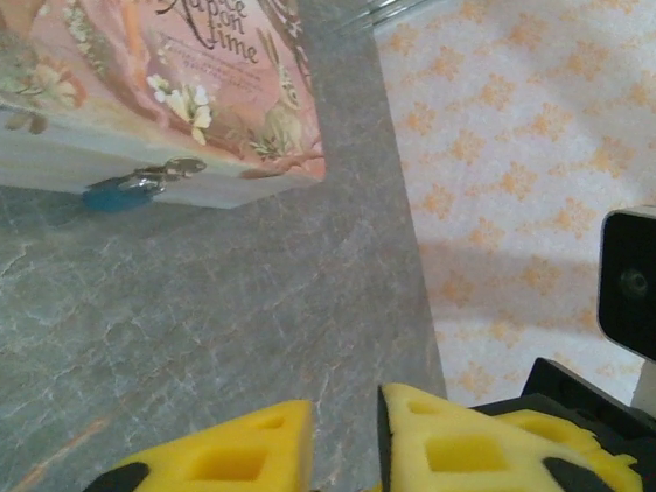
Give me the range from the camera to pixel (63, 258). Use cm. No need to be exact.
24cm
Give me the range from the camera to pixel (156, 266). Use cm. No need to be exact.
29cm
Give me the range from the camera to pixel (606, 211). Use cm. No need to be exact.
62cm
Give me the range from the camera to pixel (389, 98). Use cm. No need to be exact.
78cm
Give me the range from the camera to pixel (125, 250). Use cm. No need to be exact.
27cm
Give me the range from the camera to pixel (298, 357). Use cm. No need to be exact.
39cm
Pixel (71, 61) — depth in cm? No need to be exact.
17cm
